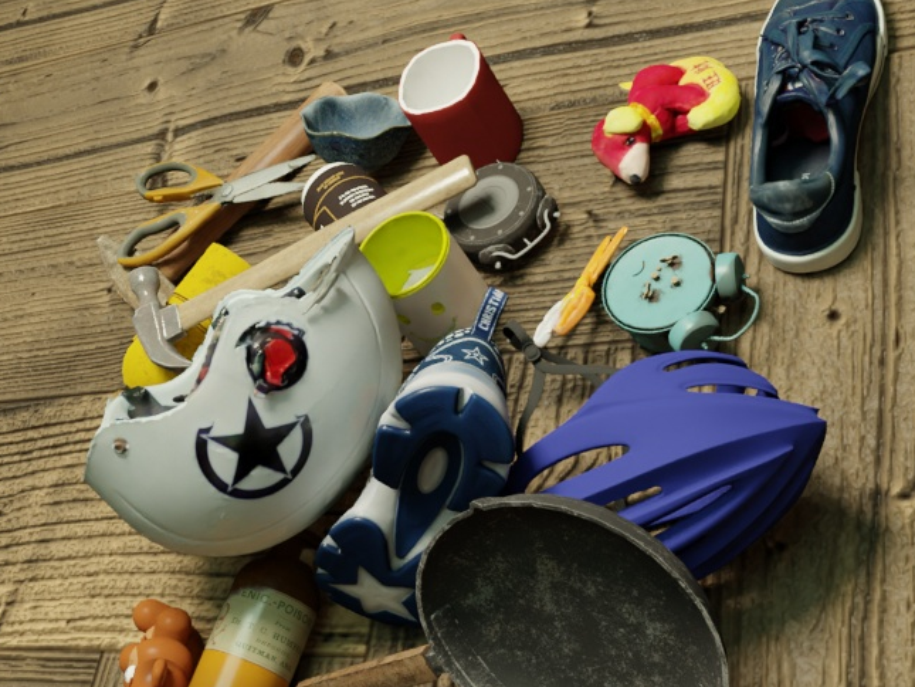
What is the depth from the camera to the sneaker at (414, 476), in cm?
90.2
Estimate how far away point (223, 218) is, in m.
1.276
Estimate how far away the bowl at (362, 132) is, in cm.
122.8
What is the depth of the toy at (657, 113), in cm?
108.6
